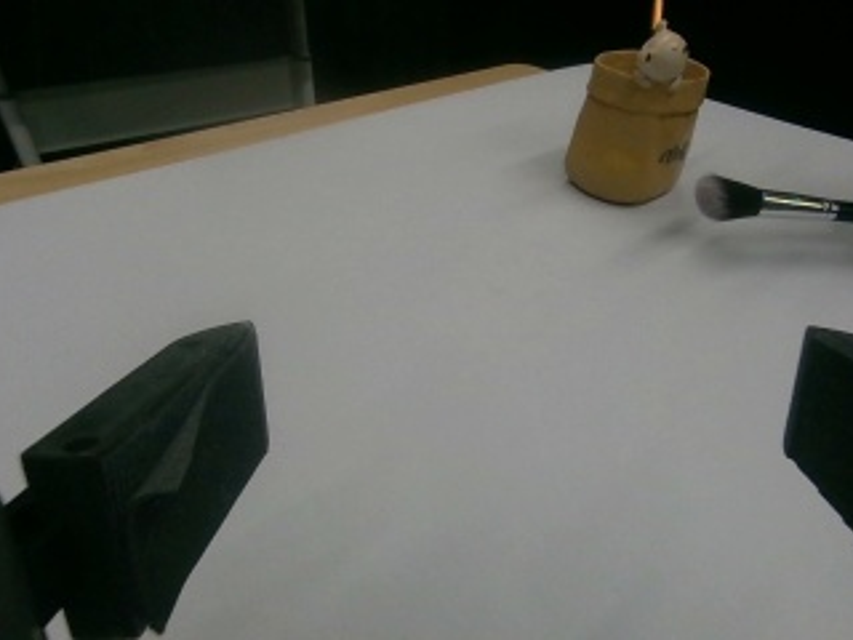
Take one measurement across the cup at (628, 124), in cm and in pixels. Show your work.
True size ~ 6.9 cm
Endpoints: (583, 111), (688, 141)
Apparent size = sqrt((688 - 583)**2 + (141 - 111)**2) = 109 px
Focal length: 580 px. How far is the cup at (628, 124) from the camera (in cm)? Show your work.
Distance from the camera = focal length * true size / apparent size = 580 * 6.9 / 109 = 36.7 cm
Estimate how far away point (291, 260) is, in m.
0.303
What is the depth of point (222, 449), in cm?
8.0
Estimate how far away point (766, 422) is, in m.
0.234
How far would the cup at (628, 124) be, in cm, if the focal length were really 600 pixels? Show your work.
Distance from the camera = focal length * true size / apparent size = 600 * 6.9 / 109 = 38.0 cm
